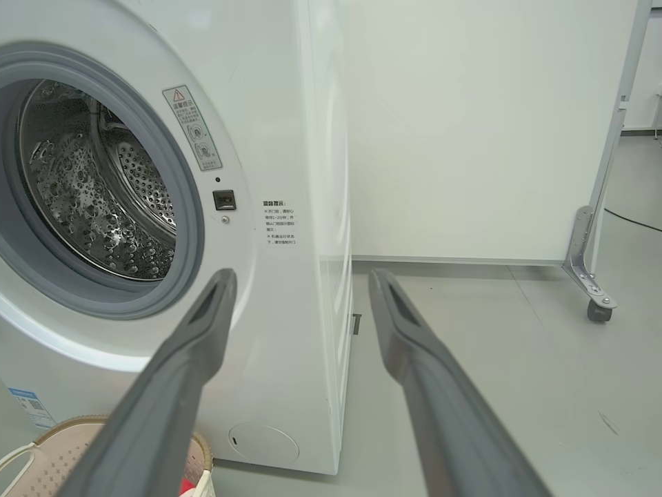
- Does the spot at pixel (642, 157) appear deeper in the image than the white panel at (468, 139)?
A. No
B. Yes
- B.
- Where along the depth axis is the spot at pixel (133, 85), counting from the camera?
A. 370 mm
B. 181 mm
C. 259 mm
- C.
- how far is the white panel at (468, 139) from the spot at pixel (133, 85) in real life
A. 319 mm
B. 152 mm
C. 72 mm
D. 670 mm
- D.
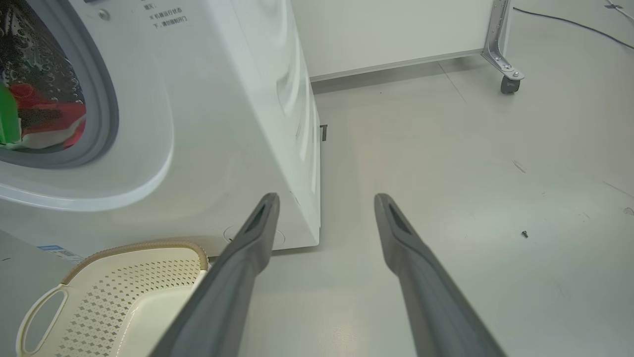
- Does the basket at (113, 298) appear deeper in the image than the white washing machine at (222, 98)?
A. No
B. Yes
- B.
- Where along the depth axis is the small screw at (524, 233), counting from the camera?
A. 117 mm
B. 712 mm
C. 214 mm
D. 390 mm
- D.
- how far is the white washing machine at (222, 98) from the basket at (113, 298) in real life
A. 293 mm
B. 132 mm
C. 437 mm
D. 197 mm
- C.
